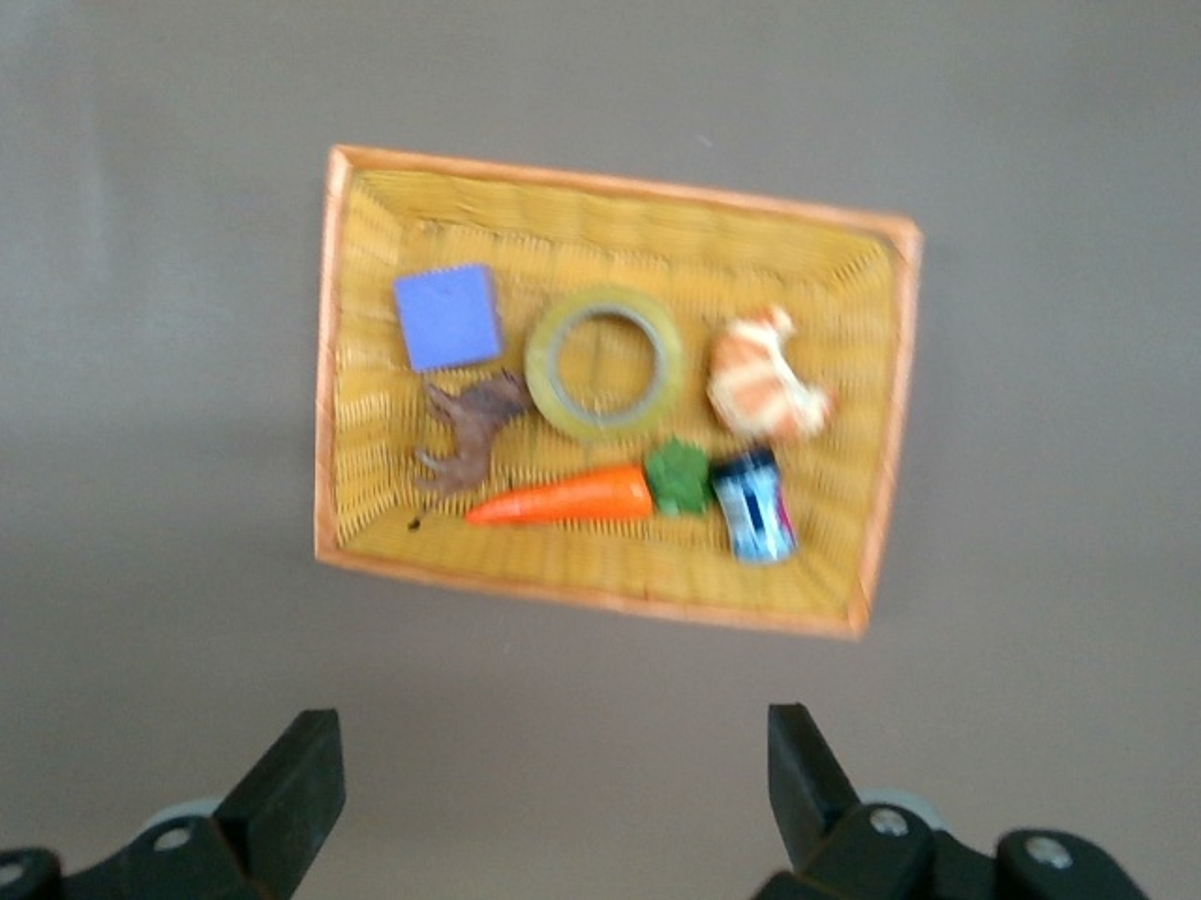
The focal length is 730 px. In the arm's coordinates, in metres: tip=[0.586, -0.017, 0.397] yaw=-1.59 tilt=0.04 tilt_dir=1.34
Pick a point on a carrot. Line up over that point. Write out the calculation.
Carrot: pixel (614, 492)
Going straight down, the gripper lands at: (604, 480)
Error right in the image ≈ 0.007 m
Error up in the image ≈ -0.009 m
Image right, in the arm's axes = (cos(yaw), sin(yaw)) = (cos(-1.59), sin(-1.59)) = (-0.019, -1.000)
Image up, in the arm's axes = (-sin(yaw), cos(yaw)) = (1.000, -0.019)
Move = error right × image right + error up × image up = 0.007 × (-0.019, -1.000) + (-0.009) × (1.000, -0.019) = (-0.009, -0.007) m
New position = tip + move = (0.586, -0.017) + (-0.009, -0.007) = (0.577, -0.024) m
Distance to move = √((-0.009)² + (-0.007)²) = 0.011 m
Lined up to begin with (within 0.02 m)? 0.011 < 0.02, so yes
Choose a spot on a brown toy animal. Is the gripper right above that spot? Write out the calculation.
Brown toy animal: pixel (494, 402)
Going straight down, the gripper lands at: (604, 480)
Error right in the image ≈ -0.080 m
Error up in the image ≈ 0.057 m
Image right, in the arm's axes = (cos(yaw), sin(yaw)) = (cos(-1.59), sin(-1.59)) = (-0.019, -1.000)
Image up, in the arm's axes = (-sin(yaw), cos(yaw)) = (1.000, -0.019)
Move = error right × image right + error up × image up = -0.080 × (-0.019, -1.000) + 0.057 × (1.000, -0.019) = (0.059, 0.079) m
New position = tip + move = (0.586, -0.017) + (0.059, 0.079) = (0.645, 0.062) m
Distance to move = √(0.059² + 0.079²) = 0.099 m
Lined up (within 0.02 m)? 0.099 ≥ 0.02, so no
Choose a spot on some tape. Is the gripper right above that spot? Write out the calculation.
Tape: pixel (590, 426)
Going straight down, the gripper lands at: (604, 480)
Error right in the image ≈ -0.011 m
Error up in the image ≈ 0.039 m
Image right, in the arm's axes = (cos(yaw), sin(yaw)) = (cos(-1.59), sin(-1.59)) = (-0.019, -1.000)
Image up, in the arm's axes = (-sin(yaw), cos(yaw)) = (1.000, -0.019)
Move = error right × image right + error up × image up = -0.011 × (-0.019, -1.000) + 0.039 × (1.000, -0.019) = (0.039, 0.010) m
New position = tip + move = (0.586, -0.017) + (0.039, 0.010) = (0.625, -0.007) m
Distance to move = √(0.039² + 0.010²) = 0.040 m
Lined up (within 0.02 m)? 0.040 ≥ 0.02, so no
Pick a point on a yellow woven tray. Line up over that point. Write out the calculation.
Yellow woven tray: pixel (719, 254)
Going straight down, the gripper lands at: (604, 480)
Error right in the image ≈ 0.084 m
Error up in the image ≈ 0.161 m
Image right, in the arm's axes = (cos(yaw), sin(yaw)) = (cos(-1.59), sin(-1.59)) = (-0.019, -1.000)
Image up, in the arm's axes = (-sin(yaw), cos(yaw)) = (1.000, -0.019)
Move = error right × image right + error up × image up = 0.084 × (-0.019, -1.000) + 0.161 × (1.000, -0.019) = (0.159, -0.087) m
New position = tip + move = (0.586, -0.017) + (0.159, -0.087) = (0.745, -0.104) m
Distance to move = √(0.159² + (-0.087)²) = 0.181 m
Lined up to begin with (within 0.02 m)? 0.181 ≥ 0.02, so no
